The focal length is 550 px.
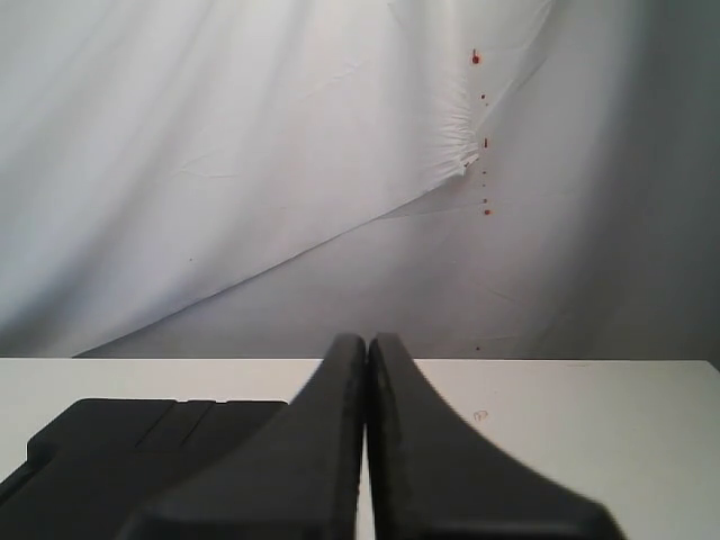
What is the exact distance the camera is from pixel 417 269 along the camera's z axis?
0.959m

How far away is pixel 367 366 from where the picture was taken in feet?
0.332

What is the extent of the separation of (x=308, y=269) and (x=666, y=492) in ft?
2.101

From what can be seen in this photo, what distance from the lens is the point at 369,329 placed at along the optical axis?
100.7cm

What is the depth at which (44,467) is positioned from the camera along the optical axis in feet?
1.462

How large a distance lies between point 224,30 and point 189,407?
1.940 ft

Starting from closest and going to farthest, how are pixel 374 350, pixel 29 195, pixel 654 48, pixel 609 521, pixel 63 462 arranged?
pixel 609 521
pixel 374 350
pixel 63 462
pixel 654 48
pixel 29 195

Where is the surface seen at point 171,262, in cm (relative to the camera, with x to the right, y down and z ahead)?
(-33.5, 2.8, 99.7)

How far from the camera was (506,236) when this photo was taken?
36.44 inches

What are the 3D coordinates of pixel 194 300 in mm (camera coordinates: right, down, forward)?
(-299, 98, 1011)

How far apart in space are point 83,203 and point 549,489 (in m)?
1.040

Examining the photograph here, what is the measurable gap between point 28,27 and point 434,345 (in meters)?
0.855

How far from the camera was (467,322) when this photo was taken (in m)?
0.981

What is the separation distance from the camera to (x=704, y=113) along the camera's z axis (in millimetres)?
841

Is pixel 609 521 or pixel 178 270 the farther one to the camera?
pixel 178 270

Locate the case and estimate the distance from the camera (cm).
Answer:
[135, 446], 46.6 cm

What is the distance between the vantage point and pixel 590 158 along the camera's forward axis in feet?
2.874

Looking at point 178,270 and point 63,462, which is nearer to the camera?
point 63,462
